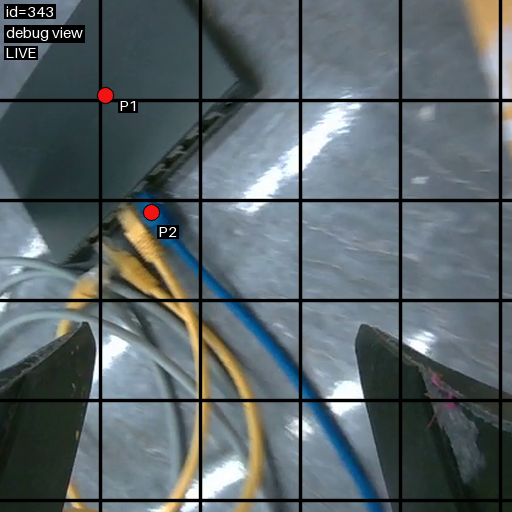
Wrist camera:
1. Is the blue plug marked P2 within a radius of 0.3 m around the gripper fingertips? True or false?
true
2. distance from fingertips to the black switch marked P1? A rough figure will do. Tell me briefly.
The black switch marked P1 is located 0.17 m from the end effector's fingertips.
